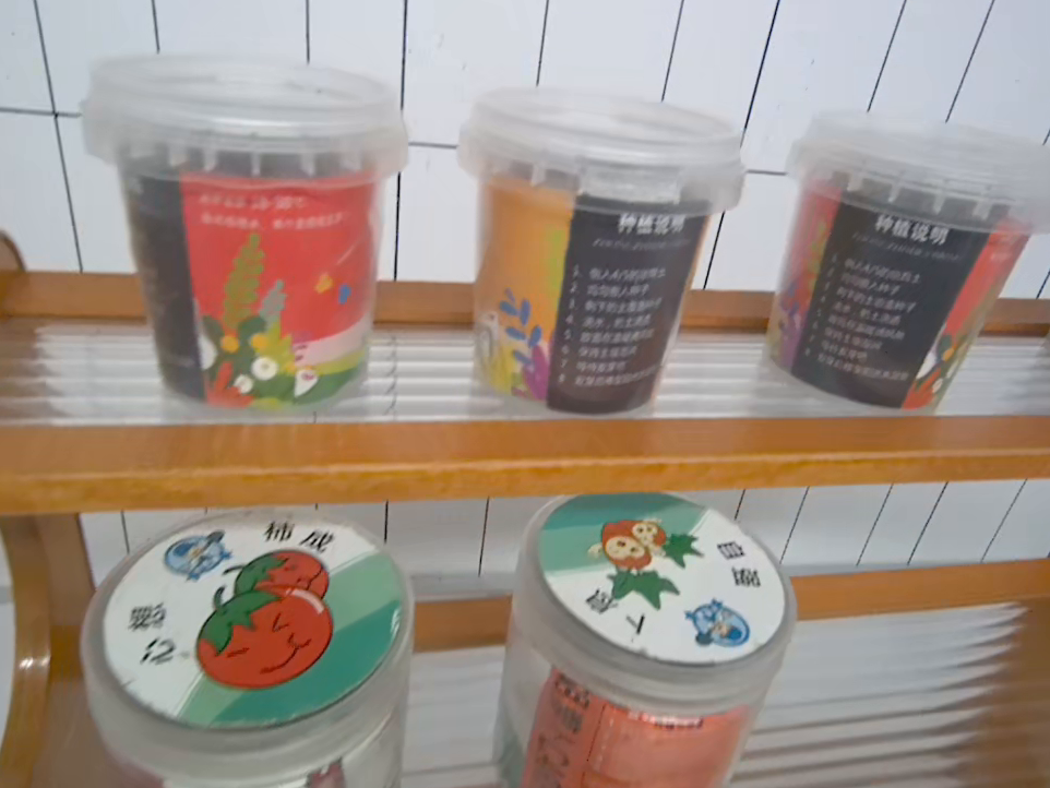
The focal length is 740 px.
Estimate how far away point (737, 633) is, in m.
0.195
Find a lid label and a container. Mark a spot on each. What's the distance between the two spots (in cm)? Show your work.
Lid label: pixel (249, 625), depth ~ 18.6 cm
Container: pixel (255, 153), depth ~ 13.9 cm
Difference in the image plane ~ 9.6 cm
Depth difference = 18.6 - 13.9 = 4.7 cm
Straight-line distance = sqrt(difference in the image plane**2 + depth difference**2) = sqrt(9.6**2 + 4.7**2) = 10.7 cm
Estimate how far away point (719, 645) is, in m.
0.192
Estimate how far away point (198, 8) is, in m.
0.383
